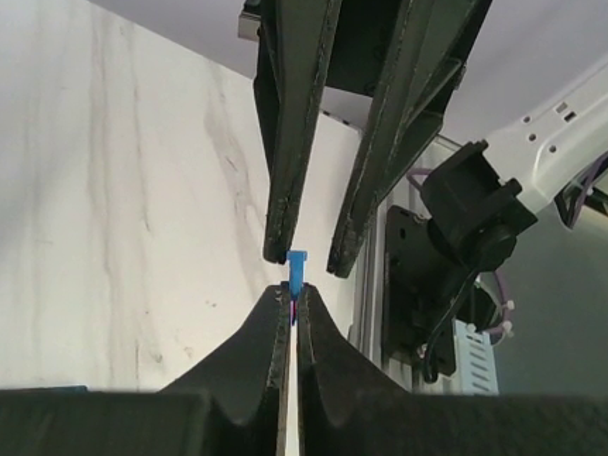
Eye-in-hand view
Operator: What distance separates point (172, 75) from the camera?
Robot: 601 millimetres
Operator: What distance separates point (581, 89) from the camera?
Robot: 413 millimetres
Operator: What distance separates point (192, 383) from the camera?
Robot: 81 millimetres
